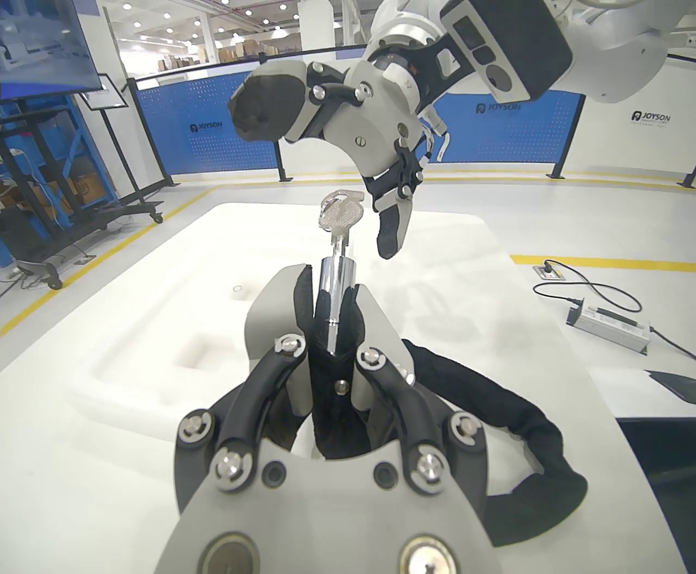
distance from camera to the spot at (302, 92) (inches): 6.2
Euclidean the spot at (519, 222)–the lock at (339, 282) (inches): 85.5
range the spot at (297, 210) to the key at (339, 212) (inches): 18.4
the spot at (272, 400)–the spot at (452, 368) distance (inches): 7.6
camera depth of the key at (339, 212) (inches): 5.4
